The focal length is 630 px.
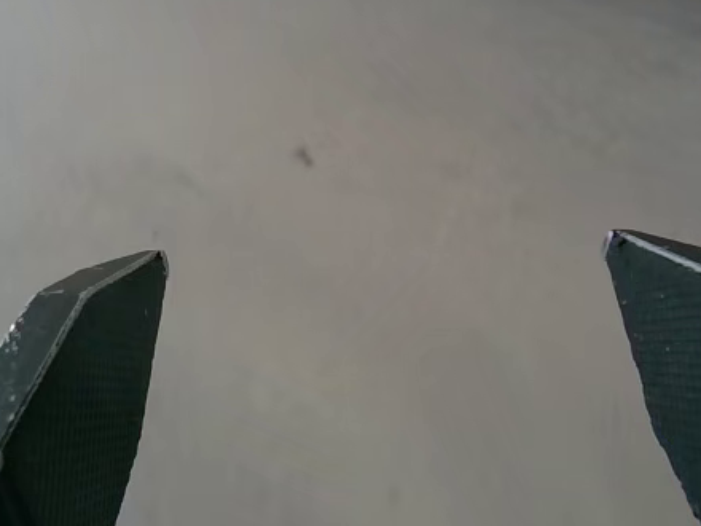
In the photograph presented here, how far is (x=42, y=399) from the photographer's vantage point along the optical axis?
0.205 ft

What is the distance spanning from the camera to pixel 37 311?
0.233ft

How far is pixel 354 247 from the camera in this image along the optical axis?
0.175 metres

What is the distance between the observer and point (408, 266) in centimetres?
17.1

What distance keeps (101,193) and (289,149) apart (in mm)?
59

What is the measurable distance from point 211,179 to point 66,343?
0.129 metres

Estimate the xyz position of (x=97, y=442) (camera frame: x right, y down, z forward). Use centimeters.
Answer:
(-3.0, 2.1, 7.5)

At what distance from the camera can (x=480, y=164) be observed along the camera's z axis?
200 mm

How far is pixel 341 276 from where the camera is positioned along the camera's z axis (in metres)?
0.166

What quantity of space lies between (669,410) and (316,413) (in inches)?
2.72

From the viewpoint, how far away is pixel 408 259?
0.566ft

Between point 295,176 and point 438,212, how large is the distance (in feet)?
0.149

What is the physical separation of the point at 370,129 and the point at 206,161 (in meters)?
0.055

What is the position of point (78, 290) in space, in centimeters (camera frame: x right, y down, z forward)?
(-3.2, 0.3, 7.4)

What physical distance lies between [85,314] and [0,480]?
20 millimetres

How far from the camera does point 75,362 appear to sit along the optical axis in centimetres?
6.9

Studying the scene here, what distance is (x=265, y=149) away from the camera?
0.201 meters

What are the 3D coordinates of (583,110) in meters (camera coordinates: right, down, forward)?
(0.082, -0.054, 0.221)
